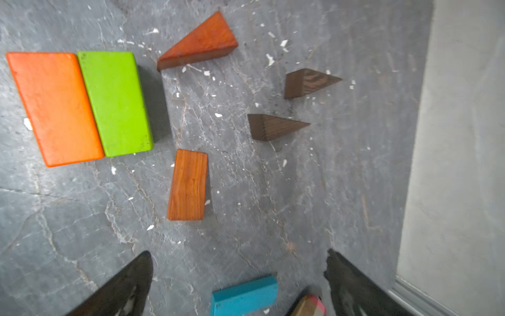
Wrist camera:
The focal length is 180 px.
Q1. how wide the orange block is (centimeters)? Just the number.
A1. 2.9

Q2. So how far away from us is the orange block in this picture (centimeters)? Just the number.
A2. 15.8

